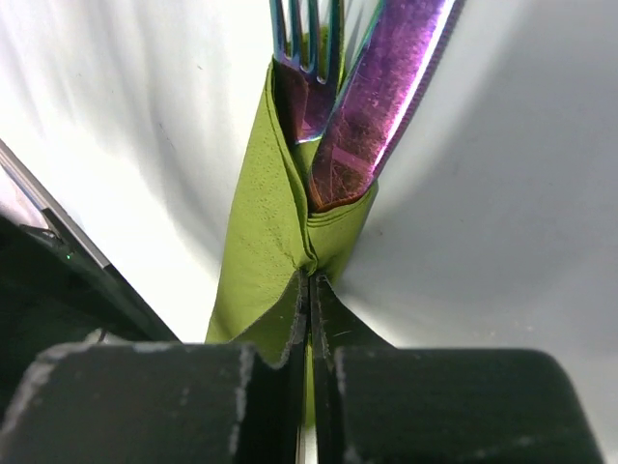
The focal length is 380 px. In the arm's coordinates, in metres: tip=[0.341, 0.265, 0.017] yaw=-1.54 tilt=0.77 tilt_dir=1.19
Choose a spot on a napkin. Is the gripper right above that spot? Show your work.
Napkin: at (256, 243)
Where the gripper would land: (320, 269)
Error right in the picture ≈ -0.024 m
Error up in the picture ≈ 0.009 m
Picture right, in the arm's axes = (cos(yaw), sin(yaw)) = (cos(-1.54), sin(-1.54)) = (0.031, -1.000)
Picture up, in the arm's axes = (-sin(yaw), cos(yaw)) = (1.000, 0.031)
Move = error right × picture right + error up × picture up = -0.024 × (0.031, -1.000) + 0.009 × (1.000, 0.031) = (0.008, 0.024) m
Target = tip + move = (0.341, 0.265) + (0.008, 0.024) = (0.349, 0.289) m
Distance to move = √(0.008² + 0.024²) = 0.025 m
Lined up (within 0.02 m)? 0.025 ≥ 0.02, so no
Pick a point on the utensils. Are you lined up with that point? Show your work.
Utensils: at (357, 126)
Where the gripper would land: (320, 269)
Error right in the picture ≈ 0.023 m
Error up in the picture ≈ 0.067 m
Picture right, in the arm's axes = (cos(yaw), sin(yaw)) = (cos(-1.54), sin(-1.54)) = (0.031, -1.000)
Picture up, in the arm's axes = (-sin(yaw), cos(yaw)) = (1.000, 0.031)
Move = error right × picture right + error up × picture up = 0.023 × (0.031, -1.000) + 0.067 × (1.000, 0.031) = (0.068, -0.021) m
Target = tip + move = (0.341, 0.265) + (0.068, -0.021) = (0.409, 0.244) m
Distance to move = √(0.068² + (-0.021)²) = 0.071 m
Lined up (within 0.02 m)? 0.071 ≥ 0.02, so no
